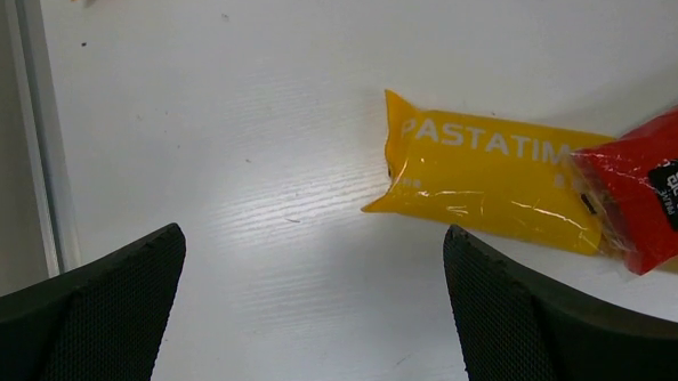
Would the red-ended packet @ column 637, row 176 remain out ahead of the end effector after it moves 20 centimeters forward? Nope.
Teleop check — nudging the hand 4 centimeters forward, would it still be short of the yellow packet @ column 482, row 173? Yep.
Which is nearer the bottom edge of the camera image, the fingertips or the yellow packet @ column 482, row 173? The fingertips.
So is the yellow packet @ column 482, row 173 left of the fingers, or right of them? Right.
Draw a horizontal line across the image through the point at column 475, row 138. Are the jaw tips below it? Yep.
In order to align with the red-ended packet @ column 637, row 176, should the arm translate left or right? Right.
